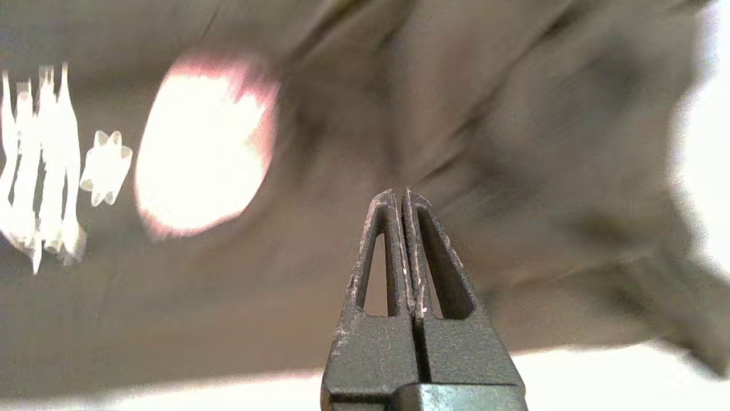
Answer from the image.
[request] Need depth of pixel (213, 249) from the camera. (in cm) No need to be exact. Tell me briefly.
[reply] Roughly 21 cm.
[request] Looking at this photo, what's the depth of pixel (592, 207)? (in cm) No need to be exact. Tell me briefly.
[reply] That's 19 cm.
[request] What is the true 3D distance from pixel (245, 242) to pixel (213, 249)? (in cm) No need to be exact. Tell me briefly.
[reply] Approximately 2 cm.
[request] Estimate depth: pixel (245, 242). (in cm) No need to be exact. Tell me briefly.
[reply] It's about 21 cm away.
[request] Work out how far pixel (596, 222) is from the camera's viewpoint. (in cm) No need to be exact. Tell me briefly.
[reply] 19 cm or so.
